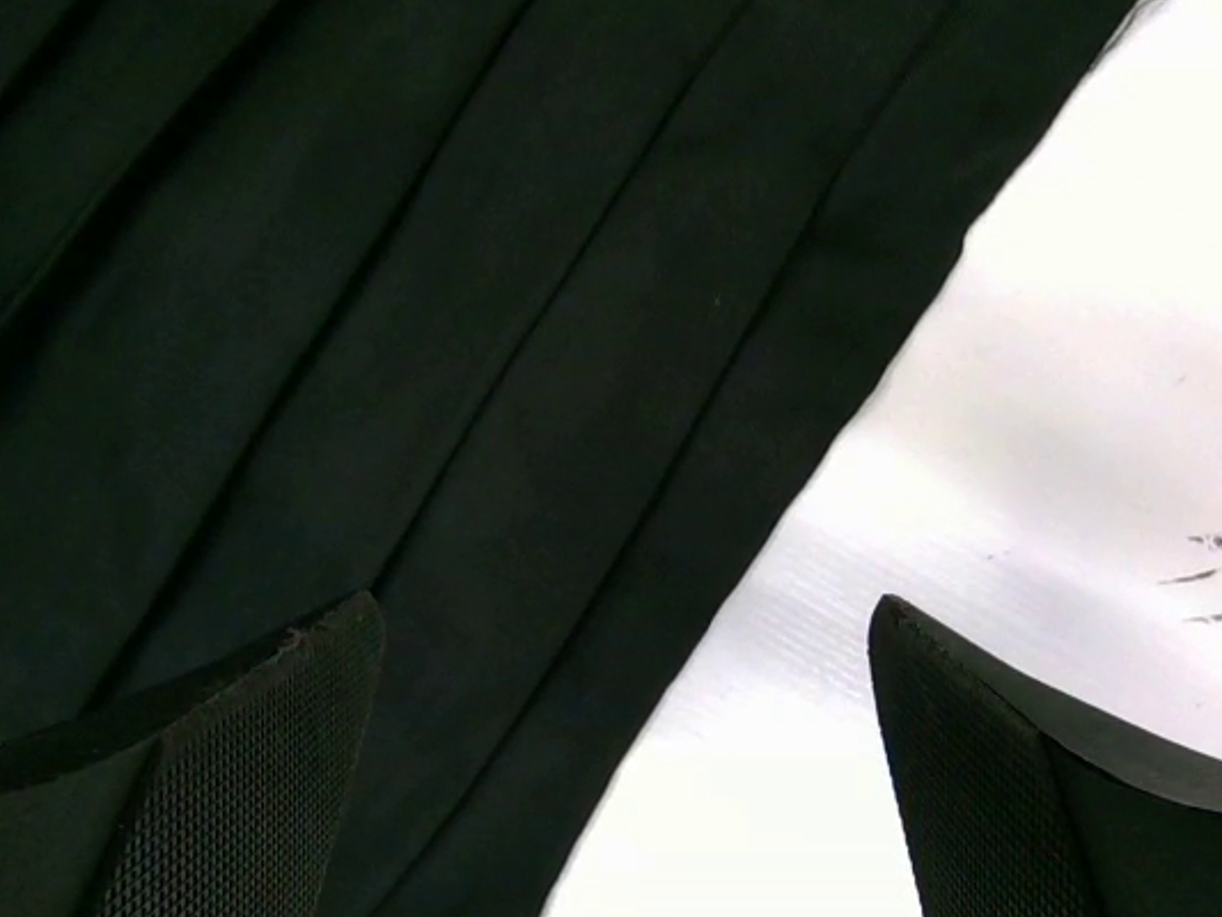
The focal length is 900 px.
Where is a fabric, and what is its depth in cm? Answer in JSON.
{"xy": [482, 280], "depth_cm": 23.5}
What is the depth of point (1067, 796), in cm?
7.8
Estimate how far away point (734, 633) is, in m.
0.262
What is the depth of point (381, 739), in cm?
25.9
